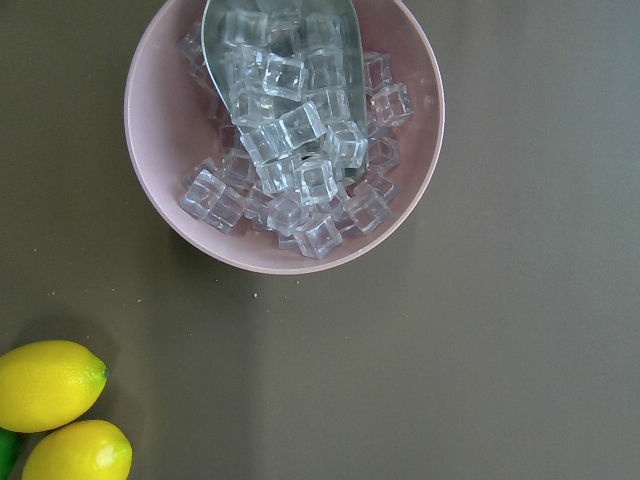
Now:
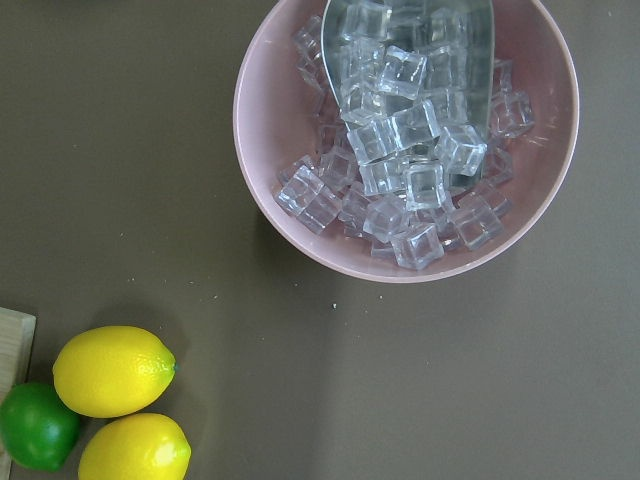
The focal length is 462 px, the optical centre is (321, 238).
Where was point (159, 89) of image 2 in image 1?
[53, 99]
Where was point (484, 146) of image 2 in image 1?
[365, 141]
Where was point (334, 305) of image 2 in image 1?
[255, 295]
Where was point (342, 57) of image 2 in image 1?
[227, 63]
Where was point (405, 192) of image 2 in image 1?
[299, 189]
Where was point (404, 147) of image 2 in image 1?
[294, 146]
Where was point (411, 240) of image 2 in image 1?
[310, 232]
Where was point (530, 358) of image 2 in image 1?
[435, 321]
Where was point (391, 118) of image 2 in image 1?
[278, 121]
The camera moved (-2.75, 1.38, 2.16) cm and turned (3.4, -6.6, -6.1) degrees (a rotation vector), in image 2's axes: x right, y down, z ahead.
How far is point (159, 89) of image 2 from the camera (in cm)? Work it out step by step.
Same point in image 1: (53, 99)
Lens distortion: small
Without the rotation = (53, 99) rotated by (-3.4, 6.6, 6.1) degrees = (137, 112)
Parallax in y = 112 - 89 = 23 px
Pixels from centre = 112 - 238 = -126 px
Depth = (focal length * move down - pixels from centre * move ahead) / parallax = (462 * 1.38 - (-126) * 2.16) / 23 = (637.56 - (-272.16)) / 23 = 909.72 / 23 = 39.6 cm
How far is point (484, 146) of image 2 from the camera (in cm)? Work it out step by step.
Same point in image 1: (365, 141)
Lens distortion: small
Without the rotation = (365, 141) rotated by (-3.4, 6.6, 6.1) degrees = (427, 176)
Parallax in x = 427 - 484 = -57 px
Pixels from centre = 427 - 321 = 106 px
Depth = (focal length * move right - pixels from centre * move ahead) / parallax = (462 * (-2.75) - 106 * 2.16) / (-57) = (-1270.5 - 228.96) / (-57) = -1499.46 / (-57) = 26.3 cm
